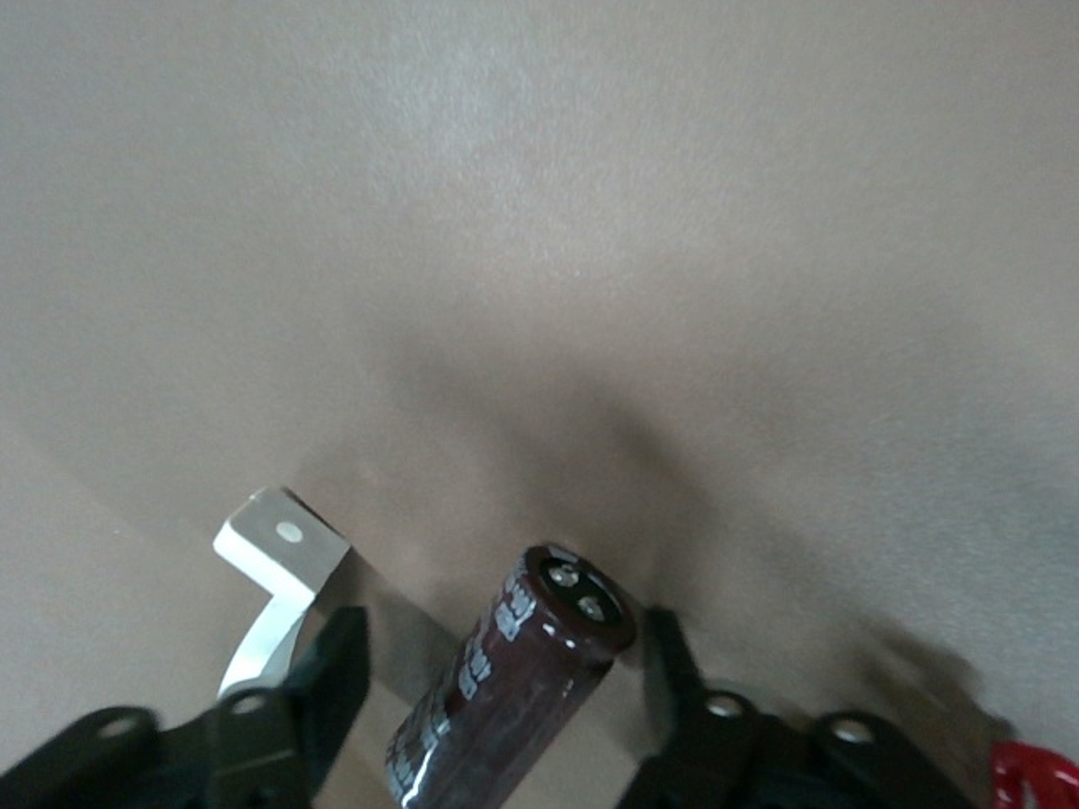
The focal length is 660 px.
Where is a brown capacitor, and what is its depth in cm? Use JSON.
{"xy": [504, 683], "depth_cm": 13.1}
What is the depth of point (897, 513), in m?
0.140
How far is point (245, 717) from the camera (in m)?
0.108
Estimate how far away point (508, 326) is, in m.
0.147
